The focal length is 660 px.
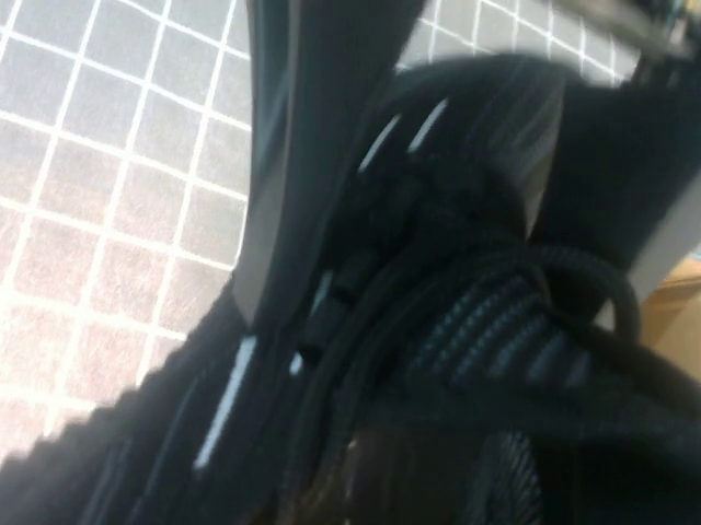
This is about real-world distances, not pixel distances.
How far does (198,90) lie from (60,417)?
0.700 feet

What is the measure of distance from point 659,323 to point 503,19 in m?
0.296

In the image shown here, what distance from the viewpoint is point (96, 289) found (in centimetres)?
36.9

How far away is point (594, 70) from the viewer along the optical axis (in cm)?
62.3

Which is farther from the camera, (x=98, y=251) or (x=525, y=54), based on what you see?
(x=525, y=54)

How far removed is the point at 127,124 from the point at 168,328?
0.409 ft

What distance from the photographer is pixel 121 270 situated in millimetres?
377

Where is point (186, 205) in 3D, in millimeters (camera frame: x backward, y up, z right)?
(-403, 40, -94)

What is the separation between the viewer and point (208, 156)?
416mm

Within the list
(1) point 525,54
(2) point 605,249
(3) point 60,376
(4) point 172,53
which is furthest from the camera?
(1) point 525,54

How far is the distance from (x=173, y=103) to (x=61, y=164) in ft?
0.260

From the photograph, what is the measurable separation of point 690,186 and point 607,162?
0.67 inches

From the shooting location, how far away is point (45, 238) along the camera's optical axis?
14.19 inches

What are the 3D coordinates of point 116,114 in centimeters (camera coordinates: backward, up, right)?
(-39.2, 9.2, -13.3)

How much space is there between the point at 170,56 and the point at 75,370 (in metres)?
0.201

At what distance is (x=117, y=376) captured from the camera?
36.6 centimetres

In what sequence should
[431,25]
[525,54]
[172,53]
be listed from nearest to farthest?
[172,53], [431,25], [525,54]

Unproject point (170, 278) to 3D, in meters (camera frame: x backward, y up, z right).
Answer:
(-0.390, -0.005, -0.101)

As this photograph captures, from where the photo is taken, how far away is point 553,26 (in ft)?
1.990

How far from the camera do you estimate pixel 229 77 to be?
0.434 m

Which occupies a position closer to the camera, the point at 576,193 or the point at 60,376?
the point at 576,193

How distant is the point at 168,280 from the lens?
38.9 cm

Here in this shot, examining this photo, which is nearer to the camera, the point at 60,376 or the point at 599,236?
the point at 599,236
